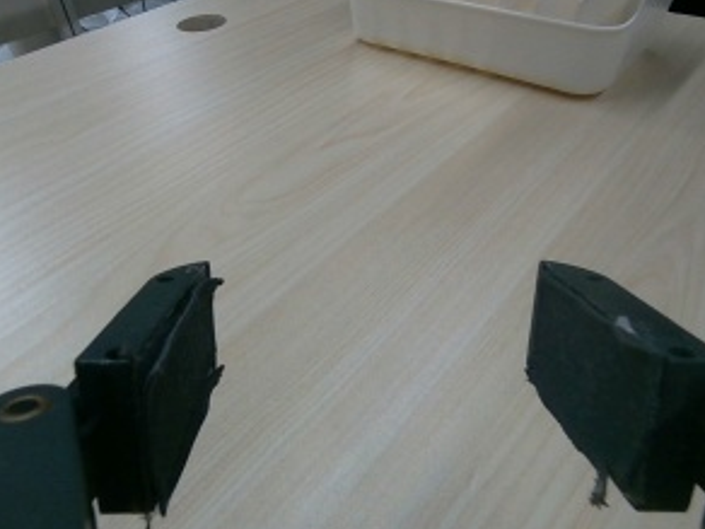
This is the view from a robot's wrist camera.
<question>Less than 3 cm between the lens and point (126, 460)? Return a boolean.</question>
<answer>False</answer>
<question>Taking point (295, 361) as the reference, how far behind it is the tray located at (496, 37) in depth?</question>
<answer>16.2 cm</answer>
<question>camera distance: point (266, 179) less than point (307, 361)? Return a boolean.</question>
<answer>False</answer>
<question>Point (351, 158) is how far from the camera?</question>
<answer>32.6 cm</answer>
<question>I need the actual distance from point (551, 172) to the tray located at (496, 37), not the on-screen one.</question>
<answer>13.1 cm</answer>
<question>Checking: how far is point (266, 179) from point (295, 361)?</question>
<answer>13.4 cm</answer>
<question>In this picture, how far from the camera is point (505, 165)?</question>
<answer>31.5 cm</answer>
